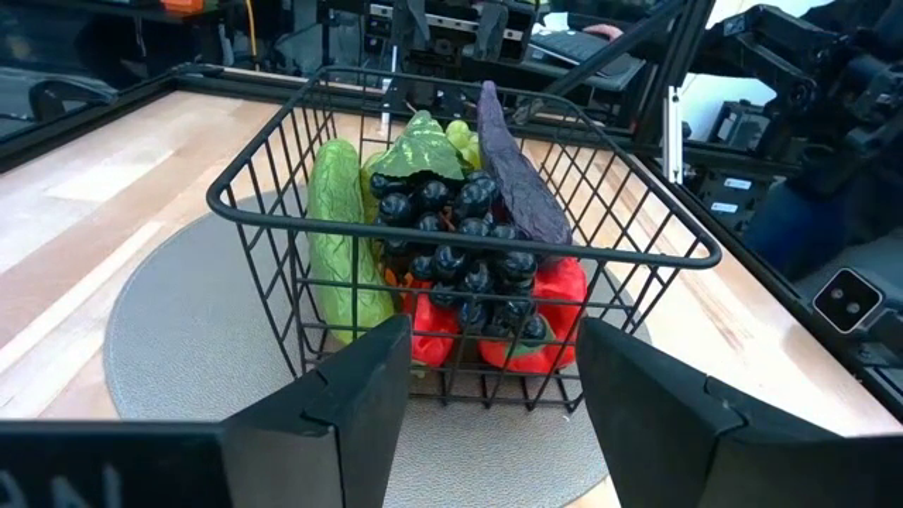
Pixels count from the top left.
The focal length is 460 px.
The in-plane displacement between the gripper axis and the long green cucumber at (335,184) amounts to 9 centimeters left and 0 centimeters up.
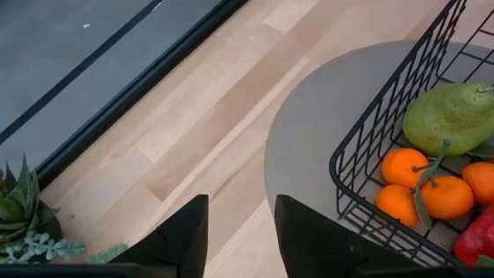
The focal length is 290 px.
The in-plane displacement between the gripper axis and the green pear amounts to 22 centimeters right and 0 centimeters up.
